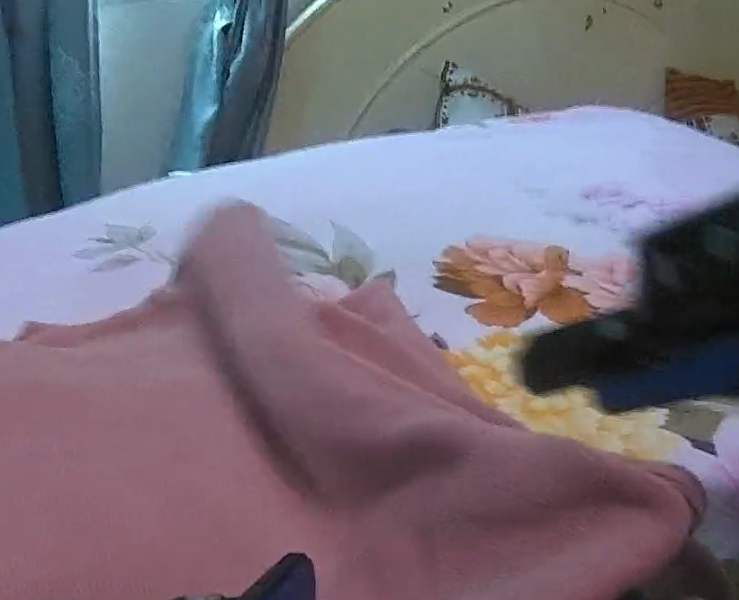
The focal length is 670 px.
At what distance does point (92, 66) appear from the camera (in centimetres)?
107.3

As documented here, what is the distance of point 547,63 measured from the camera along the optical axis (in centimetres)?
160.2

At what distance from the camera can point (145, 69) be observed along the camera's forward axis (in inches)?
48.21

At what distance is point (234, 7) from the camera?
46.74 inches

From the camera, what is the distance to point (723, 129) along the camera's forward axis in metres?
1.830

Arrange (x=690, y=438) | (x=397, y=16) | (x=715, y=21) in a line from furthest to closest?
(x=715, y=21) > (x=397, y=16) > (x=690, y=438)

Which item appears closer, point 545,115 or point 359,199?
point 359,199

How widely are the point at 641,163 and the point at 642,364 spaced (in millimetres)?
533

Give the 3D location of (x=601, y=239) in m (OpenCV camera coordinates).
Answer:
(0.155, -0.044, 0.435)

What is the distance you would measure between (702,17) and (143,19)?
62.53 inches

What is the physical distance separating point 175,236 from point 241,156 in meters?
0.928

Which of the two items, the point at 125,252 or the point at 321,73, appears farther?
the point at 321,73

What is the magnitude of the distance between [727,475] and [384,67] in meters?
1.339

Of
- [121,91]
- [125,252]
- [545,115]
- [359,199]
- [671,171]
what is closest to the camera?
[125,252]

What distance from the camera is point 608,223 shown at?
1.517 ft

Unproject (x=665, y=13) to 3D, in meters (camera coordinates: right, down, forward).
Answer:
(0.827, -0.879, 1.705)

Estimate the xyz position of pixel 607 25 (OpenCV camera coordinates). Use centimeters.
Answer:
(61.3, -76.8, 163.3)

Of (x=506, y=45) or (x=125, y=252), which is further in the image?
(x=506, y=45)

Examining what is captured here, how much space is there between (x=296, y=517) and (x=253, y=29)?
120.0cm

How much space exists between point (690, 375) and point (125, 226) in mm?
384

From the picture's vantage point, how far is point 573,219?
1.527 ft

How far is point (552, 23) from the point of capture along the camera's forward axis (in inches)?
61.43

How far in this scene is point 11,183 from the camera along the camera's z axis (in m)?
1.092
